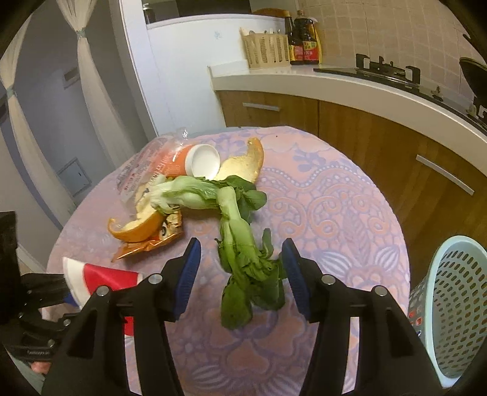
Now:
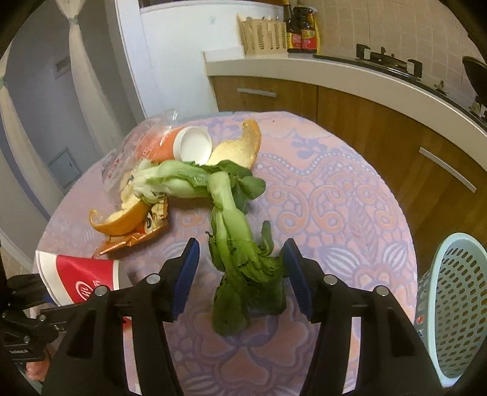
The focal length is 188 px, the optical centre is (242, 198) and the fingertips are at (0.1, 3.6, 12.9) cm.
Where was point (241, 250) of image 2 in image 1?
[244, 254]
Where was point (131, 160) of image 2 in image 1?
[146, 174]
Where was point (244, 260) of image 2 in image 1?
[247, 261]
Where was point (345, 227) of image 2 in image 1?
[339, 234]
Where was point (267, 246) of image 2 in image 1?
[266, 249]
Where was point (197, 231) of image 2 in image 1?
[207, 238]
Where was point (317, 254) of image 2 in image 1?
[314, 257]
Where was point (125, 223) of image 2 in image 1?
[143, 231]
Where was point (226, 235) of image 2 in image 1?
[232, 241]
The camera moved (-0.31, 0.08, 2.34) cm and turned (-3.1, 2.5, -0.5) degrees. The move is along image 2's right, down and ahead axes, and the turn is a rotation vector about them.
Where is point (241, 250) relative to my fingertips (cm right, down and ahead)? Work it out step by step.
Same point in image 1: (244, 254)
Lens distortion: small
With the camera's turn undone = (244, 254) rotated by (3.1, -2.5, 0.5) degrees = (235, 243)
Disparity in y = 243 − 250 = -7 px, too small to triangulate
Depth by eye ≈ 12.1 cm
Right of the camera ≈ 0.0 cm
Down from the camera ≈ 3.5 cm
From the fingertips = (right, down, depth) − fingertips = (0.0, 3.5, 12.1) − (0.1, 3.6, 12.9) = (-0.1, -0.1, -0.8) cm
Between the fingers? yes
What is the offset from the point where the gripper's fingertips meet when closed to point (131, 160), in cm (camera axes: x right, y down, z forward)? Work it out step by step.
Same point in image 1: (146, 174)
Lens distortion: too large to triangulate
Depth by eye ≈ 19.7 cm
Right of the camera ≈ -13.5 cm
Down from the camera ≈ -4.6 cm
From the fingertips = (right, down, depth) − fingertips = (-13.5, -4.6, 19.7) − (0.1, 3.6, 12.9) = (-13.6, -8.2, 6.8) cm
Between the fingers? no
